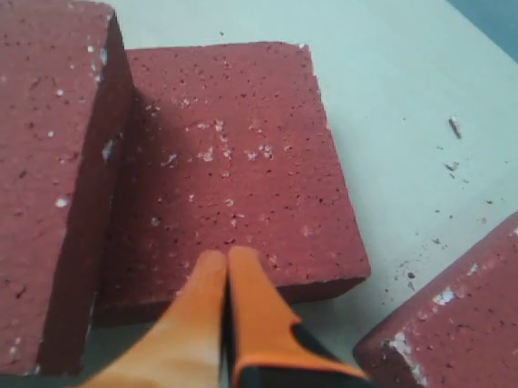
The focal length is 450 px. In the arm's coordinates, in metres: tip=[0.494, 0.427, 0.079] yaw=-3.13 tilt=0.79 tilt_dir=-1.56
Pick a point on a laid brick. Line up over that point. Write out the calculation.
Laid brick: pixel (449, 345)
Spot straight below the gripper: (225, 319)
Gap right in the picture ≈ 0.079 m
Gap up in the picture ≈ -0.012 m
Picture right, in the arm's axes = (cos(yaw), sin(yaw)) = (cos(-3.13), sin(-3.13)) = (-1.000, -0.012)
Picture up, in the arm's axes = (-sin(yaw), cos(yaw)) = (0.012, -1.000)
Move = gap right × picture right + gap up × picture up = 0.079 × (-1.000, -0.012) + (-0.012) × (0.012, -1.000) = (-0.079, 0.011) m
Goal = tip + move = (0.494, 0.427) + (-0.079, 0.011) = (0.415, 0.438) m
Distance to move = √((-0.079)² + 0.011²) = 0.080 m
Already lined up (within 0.02 m)? 0.080 ≥ 0.02, so no
